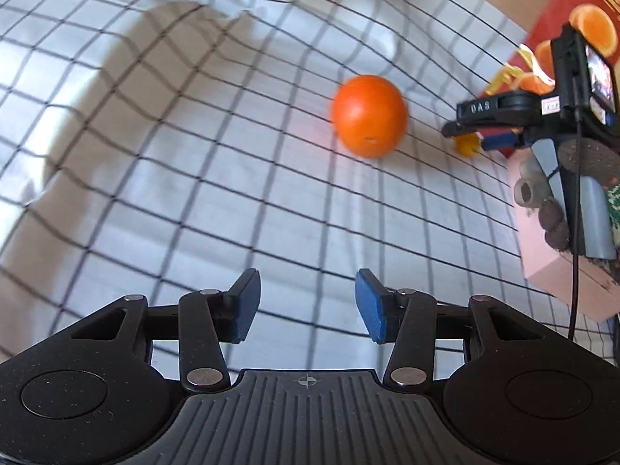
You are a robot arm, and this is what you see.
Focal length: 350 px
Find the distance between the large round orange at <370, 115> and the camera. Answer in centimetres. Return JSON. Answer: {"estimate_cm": 26.6}
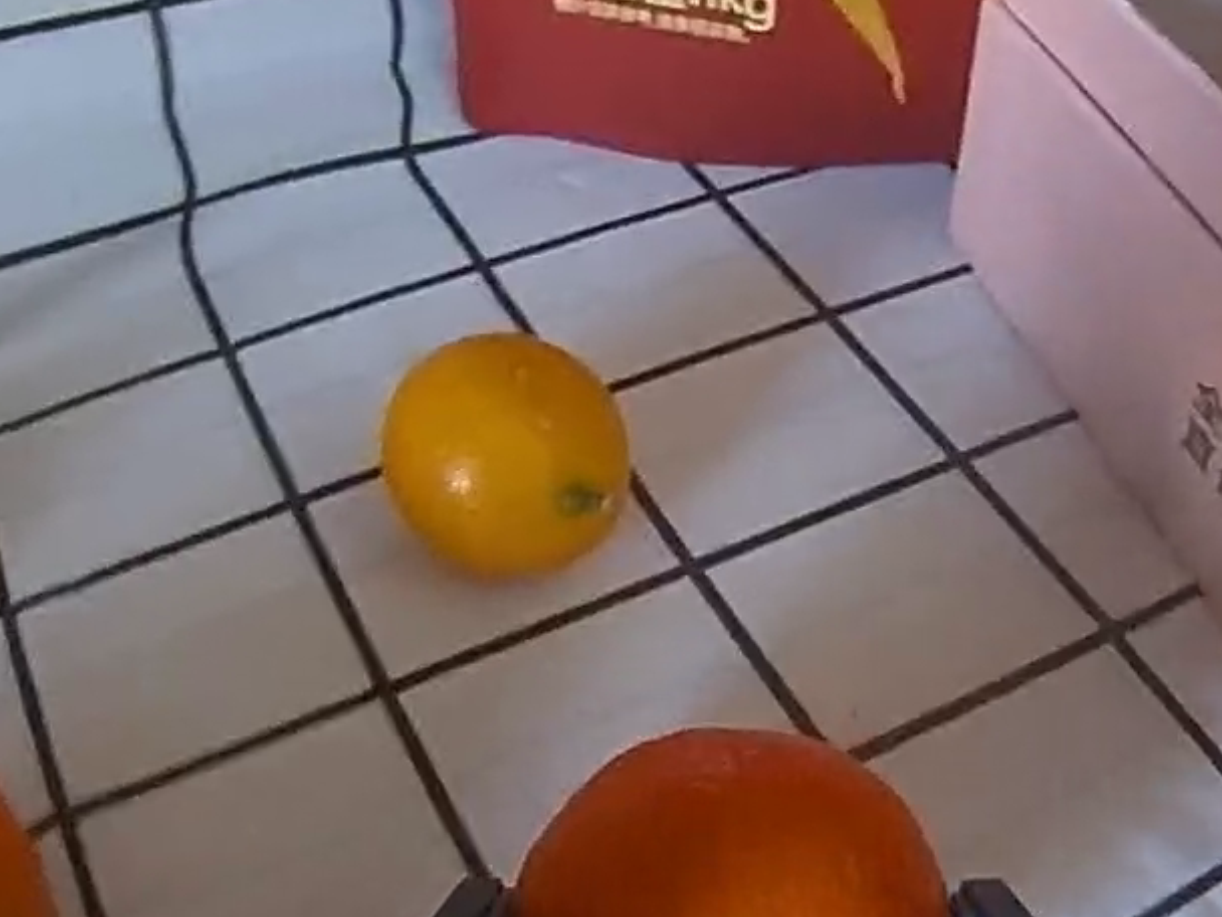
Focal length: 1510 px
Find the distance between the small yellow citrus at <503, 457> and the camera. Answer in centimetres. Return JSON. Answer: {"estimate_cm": 19.7}
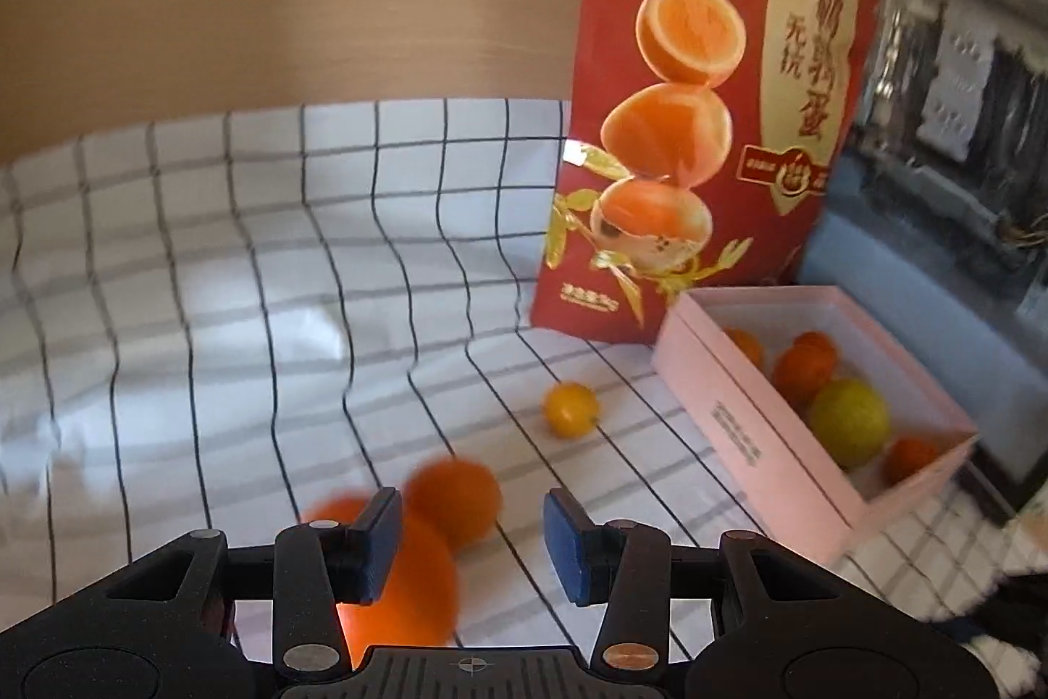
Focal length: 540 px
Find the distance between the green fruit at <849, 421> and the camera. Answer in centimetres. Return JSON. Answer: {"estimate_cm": 29.9}
